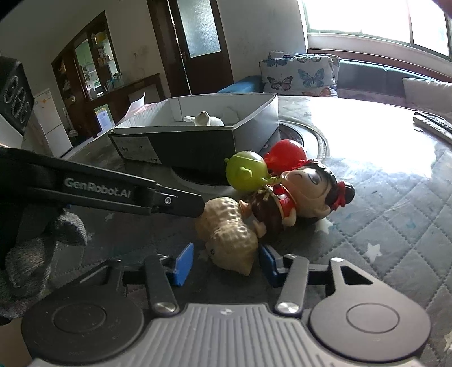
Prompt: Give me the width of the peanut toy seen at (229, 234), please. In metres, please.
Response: 0.033 m

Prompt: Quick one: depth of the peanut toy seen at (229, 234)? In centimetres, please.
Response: 13.5 cm

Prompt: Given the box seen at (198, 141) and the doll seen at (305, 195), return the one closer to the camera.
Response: The doll

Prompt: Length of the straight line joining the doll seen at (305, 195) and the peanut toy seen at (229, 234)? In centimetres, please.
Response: 7.5 cm

